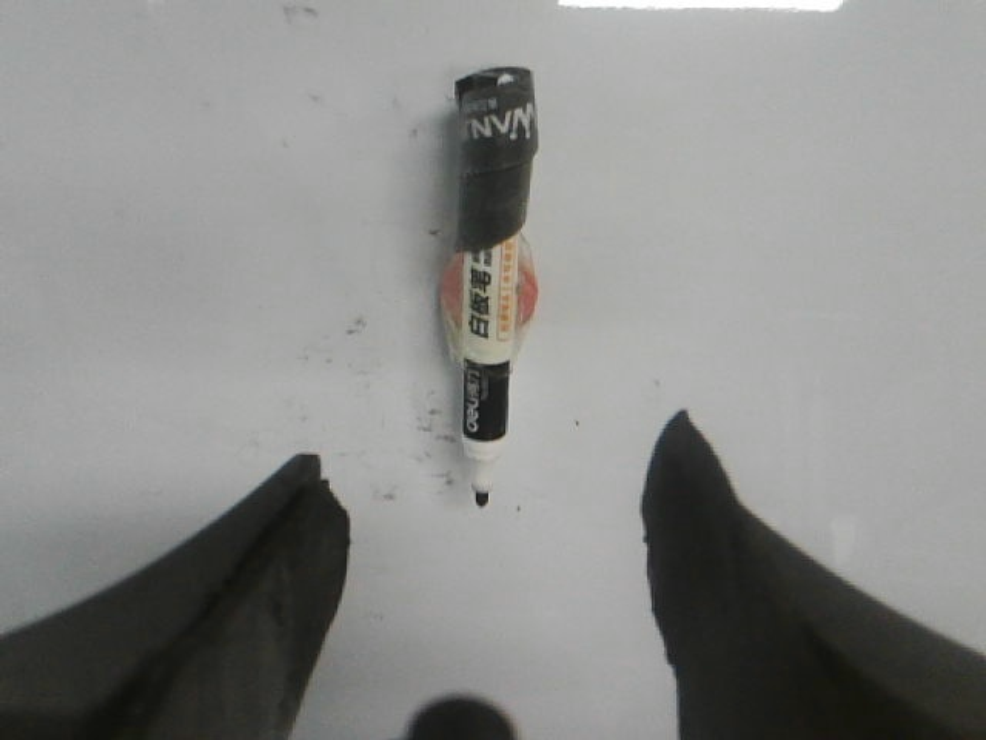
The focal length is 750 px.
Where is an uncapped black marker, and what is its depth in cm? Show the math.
Location: (489, 293)
Edge pixels: (496, 70), (500, 454)
Apparent size = sqrt((500 - 496)^2 + (454 - 70)^2) = 384 px
Physical size ≈ 11.5 cm
Distance = focal length * physical size / apparent size = 750 * 11.5 / 384 = 22.5 cm
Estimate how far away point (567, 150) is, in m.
0.221
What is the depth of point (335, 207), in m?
0.228
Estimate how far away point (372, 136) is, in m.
0.219
